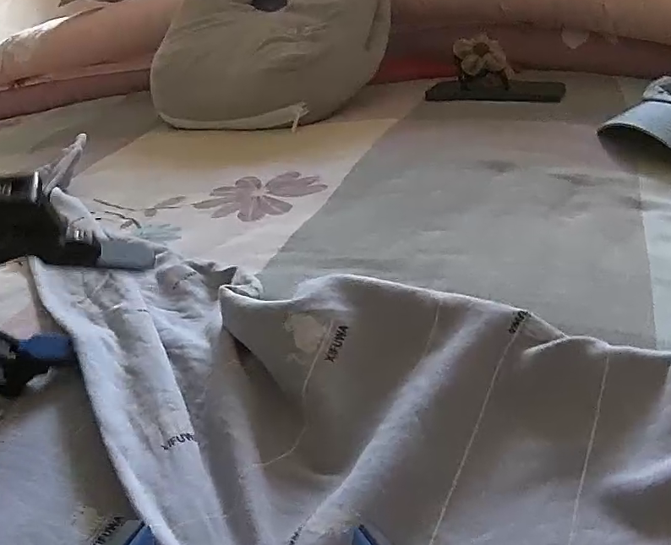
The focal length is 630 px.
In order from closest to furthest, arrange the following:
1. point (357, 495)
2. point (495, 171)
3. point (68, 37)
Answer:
point (357, 495), point (495, 171), point (68, 37)

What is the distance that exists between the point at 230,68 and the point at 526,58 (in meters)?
0.395

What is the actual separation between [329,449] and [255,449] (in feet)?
0.105

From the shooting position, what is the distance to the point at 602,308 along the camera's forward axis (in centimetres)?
32.2

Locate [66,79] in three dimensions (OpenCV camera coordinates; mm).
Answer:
(-519, -407, 1145)

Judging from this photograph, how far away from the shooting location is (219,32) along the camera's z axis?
782 millimetres

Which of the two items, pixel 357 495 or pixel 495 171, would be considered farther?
pixel 495 171

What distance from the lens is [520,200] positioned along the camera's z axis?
45.3 centimetres

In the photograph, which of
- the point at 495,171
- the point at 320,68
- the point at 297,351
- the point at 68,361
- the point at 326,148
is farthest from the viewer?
the point at 320,68

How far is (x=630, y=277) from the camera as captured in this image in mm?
346

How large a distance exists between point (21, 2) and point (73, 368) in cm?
244.6

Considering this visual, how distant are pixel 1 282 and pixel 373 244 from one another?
30.7cm

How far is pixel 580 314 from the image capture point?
320 mm

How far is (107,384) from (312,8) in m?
0.589

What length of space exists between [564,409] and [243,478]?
0.452ft

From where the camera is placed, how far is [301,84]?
2.300 ft

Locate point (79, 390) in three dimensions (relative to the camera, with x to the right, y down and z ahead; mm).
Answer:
(-136, 60, 312)

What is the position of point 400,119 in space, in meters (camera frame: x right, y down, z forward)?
(0.072, -0.168, 0.673)

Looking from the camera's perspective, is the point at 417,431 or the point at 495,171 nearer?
the point at 417,431

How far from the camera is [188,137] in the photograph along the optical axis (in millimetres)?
743

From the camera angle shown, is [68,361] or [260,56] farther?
[260,56]

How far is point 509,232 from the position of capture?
410 mm

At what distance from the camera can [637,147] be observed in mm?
529
